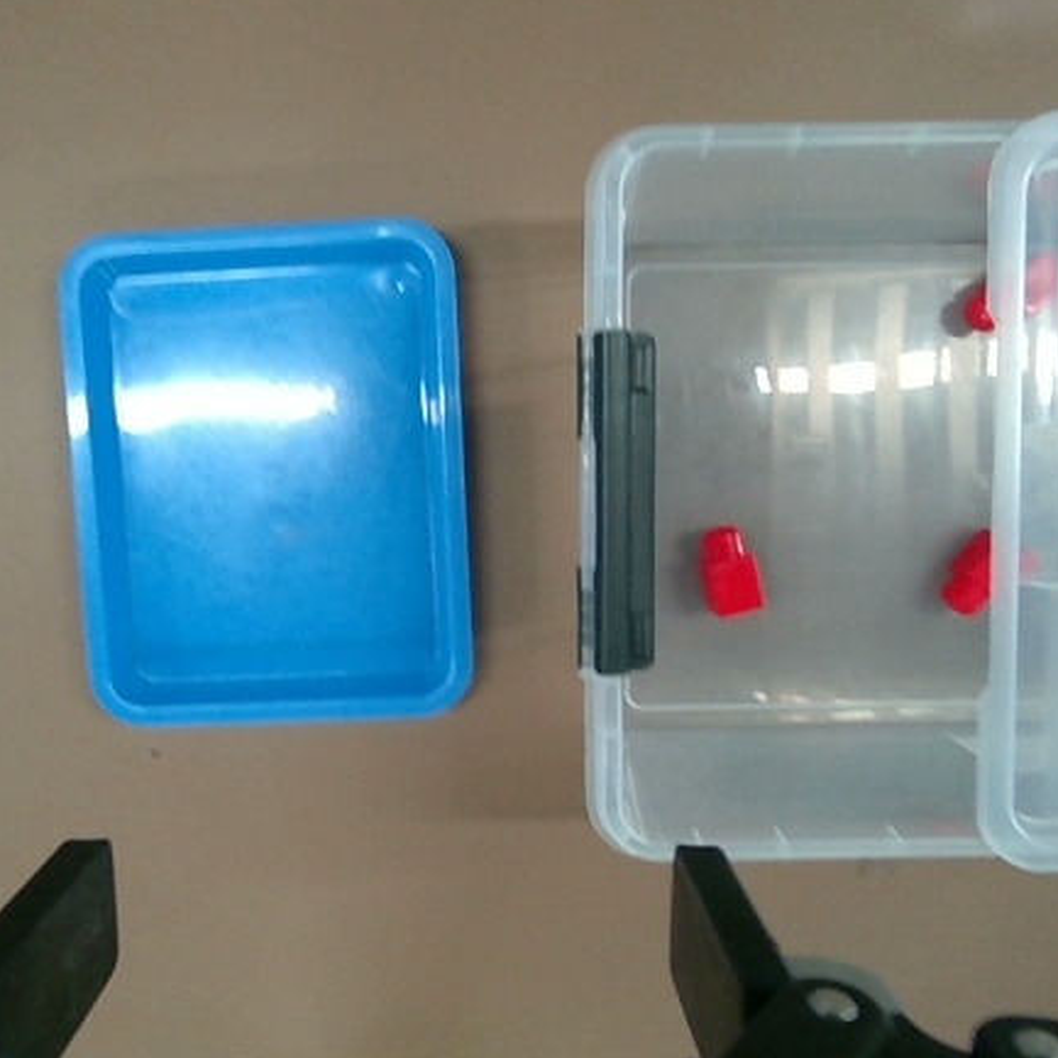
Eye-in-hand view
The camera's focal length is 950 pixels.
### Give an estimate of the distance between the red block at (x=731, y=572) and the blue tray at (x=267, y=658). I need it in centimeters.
about 32.5cm

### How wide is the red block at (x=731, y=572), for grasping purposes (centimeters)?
about 3.8cm

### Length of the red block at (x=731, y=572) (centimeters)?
about 6.1cm

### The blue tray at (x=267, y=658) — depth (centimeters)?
about 67.4cm

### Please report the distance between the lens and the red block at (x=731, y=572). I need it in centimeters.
about 62.3cm

